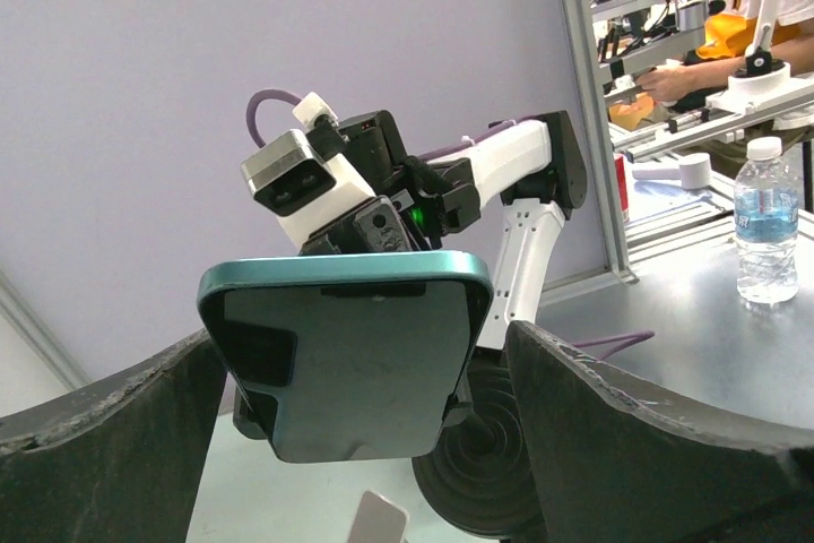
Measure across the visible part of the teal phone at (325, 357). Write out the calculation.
Physical size ≈ 6.6 cm
Edge pixels: (226, 362), (471, 352)
Size in the image = √((471 − 226)² + (362 − 352)²) = 245 px
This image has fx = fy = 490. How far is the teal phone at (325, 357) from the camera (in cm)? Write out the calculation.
Distance from the camera = focal length × physical size / size in the image = 490 × 6.6 / 245 = 13.2 cm
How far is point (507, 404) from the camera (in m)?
0.326
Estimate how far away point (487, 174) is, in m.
0.460
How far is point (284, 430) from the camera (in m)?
0.172
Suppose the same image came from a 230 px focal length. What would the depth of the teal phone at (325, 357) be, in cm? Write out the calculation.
Distance from the camera = focal length × physical size / size in the image = 230 × 6.6 / 245 = 6.2 cm
